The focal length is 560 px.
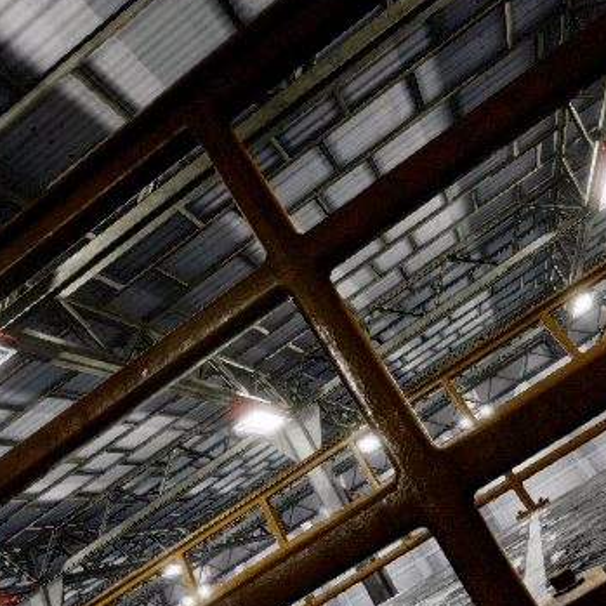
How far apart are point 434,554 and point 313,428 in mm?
15763

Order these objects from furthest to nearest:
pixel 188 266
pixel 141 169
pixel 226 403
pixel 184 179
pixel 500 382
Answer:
pixel 500 382
pixel 226 403
pixel 188 266
pixel 184 179
pixel 141 169

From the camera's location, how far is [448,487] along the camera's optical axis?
0.88 metres

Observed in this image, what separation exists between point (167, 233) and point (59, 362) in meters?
2.10

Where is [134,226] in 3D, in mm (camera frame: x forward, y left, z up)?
(5268, 1575, 713)

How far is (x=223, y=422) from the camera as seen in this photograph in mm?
13933

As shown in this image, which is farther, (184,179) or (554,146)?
(554,146)

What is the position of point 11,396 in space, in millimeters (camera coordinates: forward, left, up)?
(8635, 4471, -1449)

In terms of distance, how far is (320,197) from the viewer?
27.3 feet

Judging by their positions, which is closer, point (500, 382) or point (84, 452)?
point (84, 452)

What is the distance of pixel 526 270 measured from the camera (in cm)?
1592

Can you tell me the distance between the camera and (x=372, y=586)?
10532mm

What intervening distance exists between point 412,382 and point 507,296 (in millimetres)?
4532

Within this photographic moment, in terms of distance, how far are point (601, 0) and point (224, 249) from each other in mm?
5777

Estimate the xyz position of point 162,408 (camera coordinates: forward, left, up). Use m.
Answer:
(11.41, 2.86, -2.18)

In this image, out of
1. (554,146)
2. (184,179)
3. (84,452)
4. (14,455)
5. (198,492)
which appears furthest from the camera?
(198,492)

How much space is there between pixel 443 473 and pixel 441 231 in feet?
35.4

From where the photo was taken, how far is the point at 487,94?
8.28 m

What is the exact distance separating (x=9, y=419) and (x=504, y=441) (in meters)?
9.73

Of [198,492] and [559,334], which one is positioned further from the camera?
[198,492]

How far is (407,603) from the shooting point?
119 inches

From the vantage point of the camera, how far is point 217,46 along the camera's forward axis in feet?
18.2

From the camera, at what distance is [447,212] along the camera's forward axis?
10.7 m
